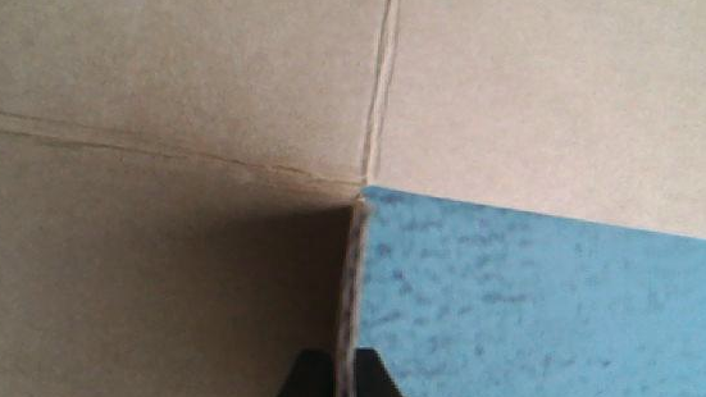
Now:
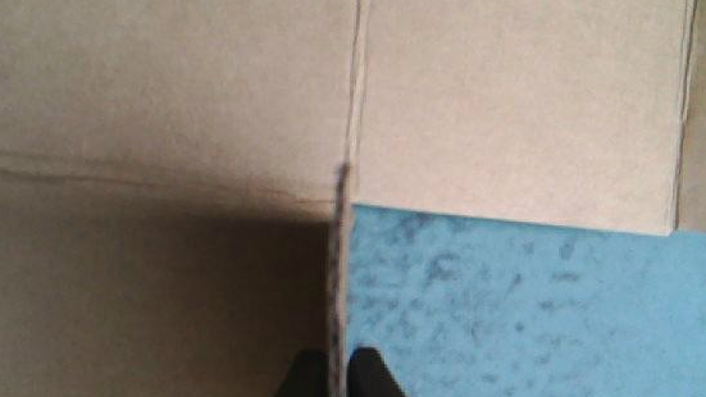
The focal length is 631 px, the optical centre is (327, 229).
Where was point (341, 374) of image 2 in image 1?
on the gripper
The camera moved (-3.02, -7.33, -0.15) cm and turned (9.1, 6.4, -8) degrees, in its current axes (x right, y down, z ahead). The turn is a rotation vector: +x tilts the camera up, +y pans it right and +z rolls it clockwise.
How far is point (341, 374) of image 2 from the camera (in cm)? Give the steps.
Match in image 1: it moves with the camera, so can't triangulate
Estimated depth ≈ 10.7 cm
